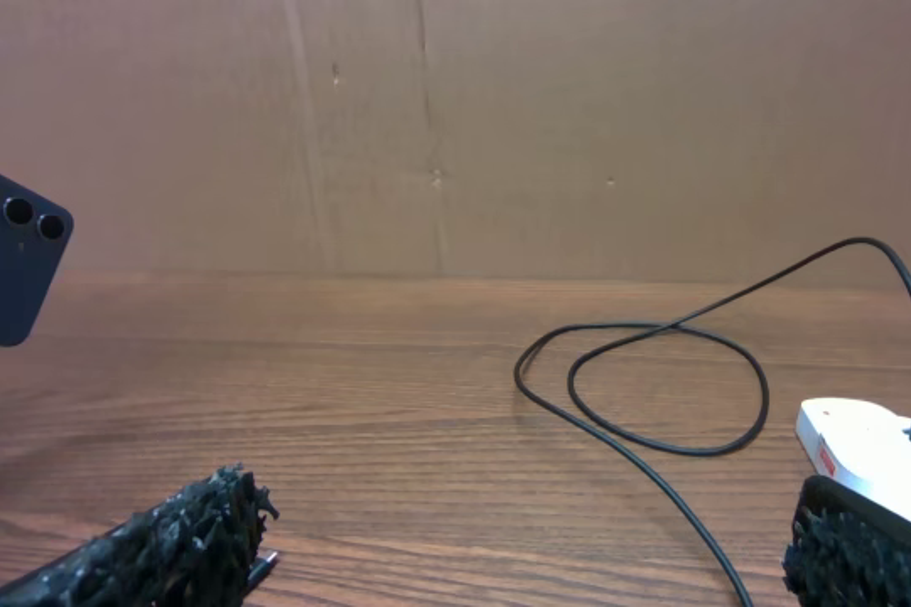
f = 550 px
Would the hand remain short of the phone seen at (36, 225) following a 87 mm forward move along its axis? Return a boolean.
true
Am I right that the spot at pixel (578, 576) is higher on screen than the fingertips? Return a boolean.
false
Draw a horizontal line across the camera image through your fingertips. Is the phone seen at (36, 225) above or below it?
above
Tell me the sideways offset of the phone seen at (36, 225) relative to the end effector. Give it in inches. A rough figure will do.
left by 10 in
